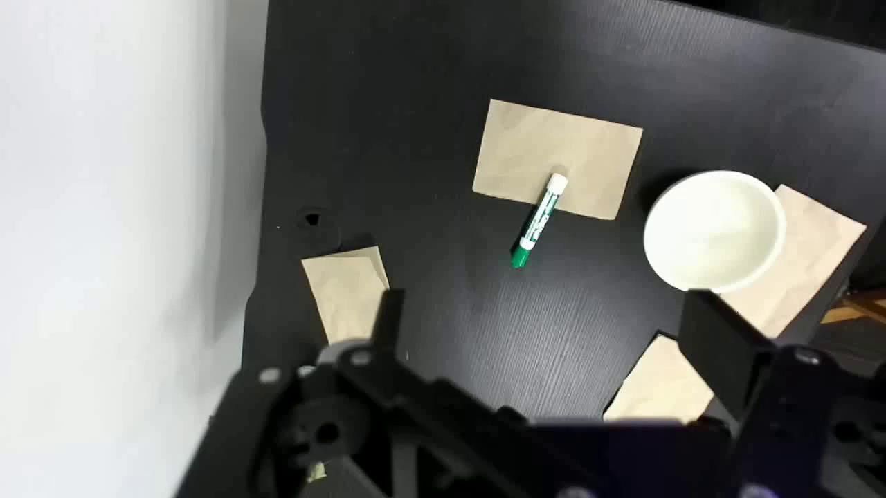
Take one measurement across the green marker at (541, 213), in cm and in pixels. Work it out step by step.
Physical size ≈ 12.2 cm
Endpoints: (514, 268), (561, 175)
Size in pixels = √((561 - 514)² + (268 - 175)²) = 104 px
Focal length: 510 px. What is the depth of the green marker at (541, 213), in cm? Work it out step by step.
Depth = focal length × physical size / size in pixels = 510 × 12.2 / 104 = 59.8 cm
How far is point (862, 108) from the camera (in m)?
0.502
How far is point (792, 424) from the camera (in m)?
0.087
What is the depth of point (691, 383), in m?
0.641
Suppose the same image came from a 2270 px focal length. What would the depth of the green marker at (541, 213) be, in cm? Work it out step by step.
Depth = focal length × physical size / size in pixels = 2270 × 12.2 / 104 = 266.3 cm
